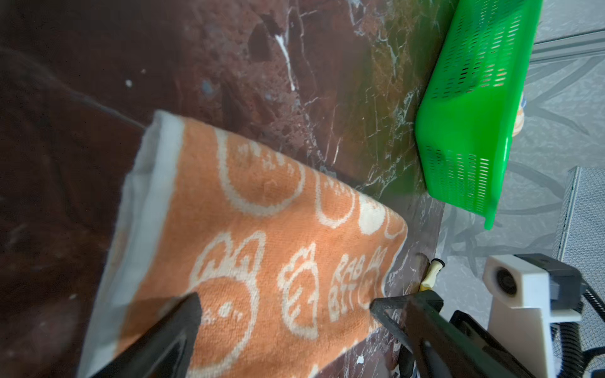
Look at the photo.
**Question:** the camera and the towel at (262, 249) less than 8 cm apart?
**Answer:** no

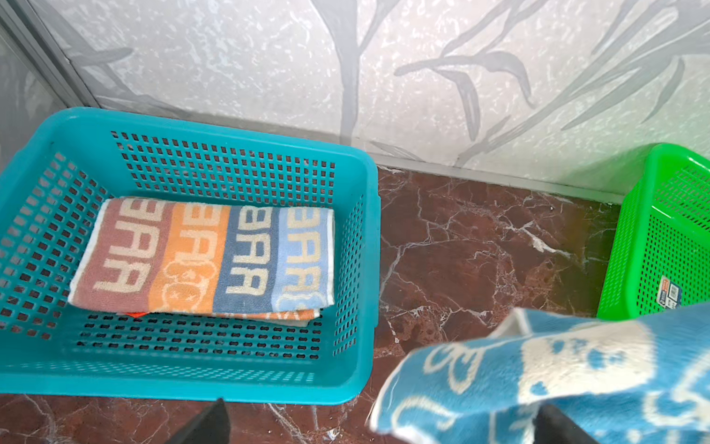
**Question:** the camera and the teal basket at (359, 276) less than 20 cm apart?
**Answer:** no

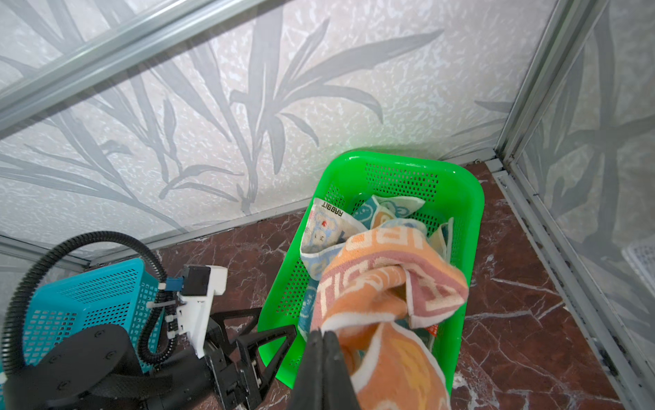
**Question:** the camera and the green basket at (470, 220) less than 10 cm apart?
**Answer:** no

